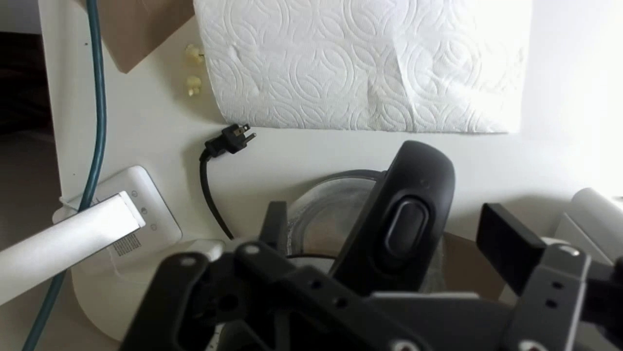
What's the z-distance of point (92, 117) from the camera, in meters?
0.452 m

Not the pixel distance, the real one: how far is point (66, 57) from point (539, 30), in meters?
0.506 m

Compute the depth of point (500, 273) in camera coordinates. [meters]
0.141 m

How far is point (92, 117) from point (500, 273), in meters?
0.484 m

